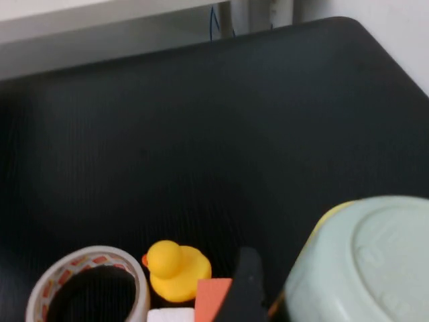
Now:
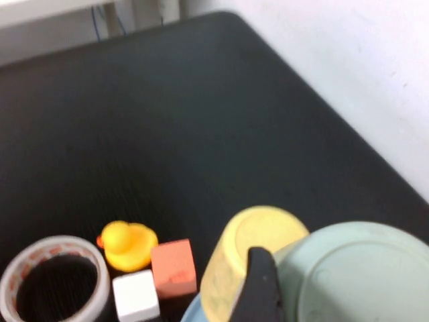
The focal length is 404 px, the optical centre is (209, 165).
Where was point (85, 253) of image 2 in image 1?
[129, 270]
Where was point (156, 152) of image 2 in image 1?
[233, 166]
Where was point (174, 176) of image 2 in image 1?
[248, 196]
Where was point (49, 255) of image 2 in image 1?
[93, 264]
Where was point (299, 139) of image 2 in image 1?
[416, 173]
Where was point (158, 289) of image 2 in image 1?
out of view
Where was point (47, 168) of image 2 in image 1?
[117, 168]
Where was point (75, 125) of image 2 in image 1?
[154, 127]
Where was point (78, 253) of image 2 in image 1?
[123, 267]
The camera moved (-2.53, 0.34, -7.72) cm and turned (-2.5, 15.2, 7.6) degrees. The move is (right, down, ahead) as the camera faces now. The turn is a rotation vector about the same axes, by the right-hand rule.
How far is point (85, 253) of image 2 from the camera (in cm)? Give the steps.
Match in image 1: (129, 270)
Lens distortion: small
Corrected for the turn = (129, 270) rotated by (2.5, -15.2, -7.6) degrees = (26, 278)
Disparity in x = 26 - 85 = -59 px
Pixels from centre = 26 - 209 = -183 px
Depth = (focal length * move right - pixels from centre * move ahead) / disparity = (404 * (-2.53) - (-183) * (-7.72)) / (-59) = (-1022.12 - 1412.76) / (-59) = -2434.88 / (-59) = 41.3 cm
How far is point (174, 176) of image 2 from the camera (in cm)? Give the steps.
Match in image 1: (248, 196)
Lens distortion: small
Corrected for the turn = (248, 196) rotated by (2.5, -15.2, -7.6) degrees = (143, 180)
Disparity in x = 143 - 174 = -31 px
Pixels from centre = 143 - 209 = -66 px
Depth = (focal length * move right - pixels from centre * move ahead) / disparity = (404 * (-2.53) - (-66) * (-7.72)) / (-31) = (-1022.12 - 509.52) / (-31) = -1531.64 / (-31) = 49.4 cm
